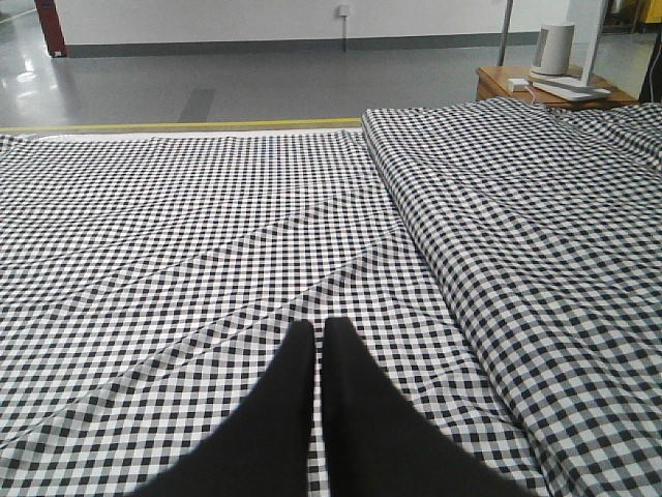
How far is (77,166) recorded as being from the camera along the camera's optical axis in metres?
1.291

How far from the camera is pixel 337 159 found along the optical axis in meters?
1.297

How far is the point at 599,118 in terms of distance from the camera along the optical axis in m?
1.406

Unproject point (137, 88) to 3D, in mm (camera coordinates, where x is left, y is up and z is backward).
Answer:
(1331, 1021, -3734)

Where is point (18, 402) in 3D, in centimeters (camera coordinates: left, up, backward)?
(38.1, -21.9, -65.0)

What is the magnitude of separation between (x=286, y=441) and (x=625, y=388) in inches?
23.44

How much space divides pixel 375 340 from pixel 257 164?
682 mm

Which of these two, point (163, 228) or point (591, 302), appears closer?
point (591, 302)

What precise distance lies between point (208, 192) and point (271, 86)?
8.967 feet

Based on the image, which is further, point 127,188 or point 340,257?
point 127,188

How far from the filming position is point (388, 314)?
0.783 metres

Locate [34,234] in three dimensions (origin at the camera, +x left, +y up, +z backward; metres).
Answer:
(0.562, -0.011, -1.014)

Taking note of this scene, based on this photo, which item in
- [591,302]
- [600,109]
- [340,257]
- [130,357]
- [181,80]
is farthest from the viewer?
[181,80]

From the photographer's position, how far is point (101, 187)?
118.3 centimetres

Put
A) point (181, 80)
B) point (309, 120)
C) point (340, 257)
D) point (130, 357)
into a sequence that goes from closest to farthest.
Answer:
point (130, 357) < point (340, 257) < point (309, 120) < point (181, 80)

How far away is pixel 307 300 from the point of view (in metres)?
0.809

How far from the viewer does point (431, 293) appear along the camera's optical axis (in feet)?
2.686

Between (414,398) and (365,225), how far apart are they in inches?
16.69

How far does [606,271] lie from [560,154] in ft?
1.375

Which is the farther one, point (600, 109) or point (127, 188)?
point (600, 109)

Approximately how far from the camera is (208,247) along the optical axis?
37.55 inches

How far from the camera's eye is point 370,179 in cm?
118.6

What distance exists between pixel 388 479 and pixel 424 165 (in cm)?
104.6
